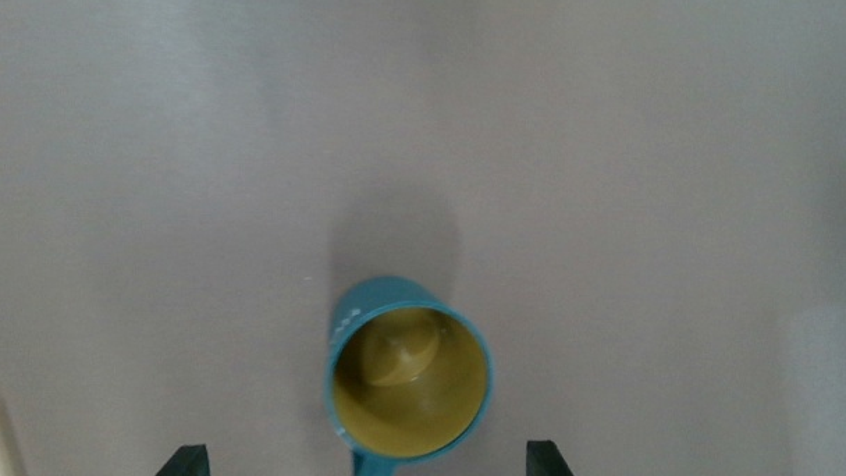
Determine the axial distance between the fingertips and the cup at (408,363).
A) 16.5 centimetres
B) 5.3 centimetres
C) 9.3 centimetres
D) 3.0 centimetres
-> A
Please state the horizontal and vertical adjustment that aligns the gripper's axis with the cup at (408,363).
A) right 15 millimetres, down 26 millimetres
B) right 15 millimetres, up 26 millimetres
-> A
